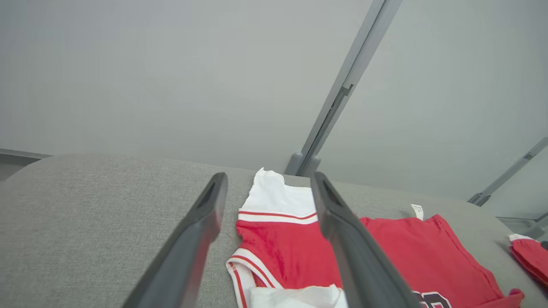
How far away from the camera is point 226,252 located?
0.242 m

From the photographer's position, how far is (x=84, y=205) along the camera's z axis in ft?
0.794

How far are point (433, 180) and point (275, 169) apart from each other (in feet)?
2.437

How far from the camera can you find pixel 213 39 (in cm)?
49.3

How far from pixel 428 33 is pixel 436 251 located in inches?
22.16

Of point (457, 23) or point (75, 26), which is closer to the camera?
point (75, 26)

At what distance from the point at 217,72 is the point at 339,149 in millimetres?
479

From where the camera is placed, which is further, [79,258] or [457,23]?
[457,23]

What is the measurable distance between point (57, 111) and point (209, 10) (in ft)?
1.601

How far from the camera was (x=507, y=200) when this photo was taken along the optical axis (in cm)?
111.0

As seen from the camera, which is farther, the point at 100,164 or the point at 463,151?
the point at 463,151

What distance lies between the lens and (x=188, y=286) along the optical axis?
0.063 metres

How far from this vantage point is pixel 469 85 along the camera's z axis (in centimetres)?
66.0

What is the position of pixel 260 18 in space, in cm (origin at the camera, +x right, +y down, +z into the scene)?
(-3.1, -34.0, 48.0)

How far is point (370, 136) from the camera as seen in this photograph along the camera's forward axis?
0.738m

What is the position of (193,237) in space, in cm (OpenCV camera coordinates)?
(-2.8, 2.6, 7.3)

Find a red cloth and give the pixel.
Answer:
(528,259)

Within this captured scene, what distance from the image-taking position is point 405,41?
55.5cm
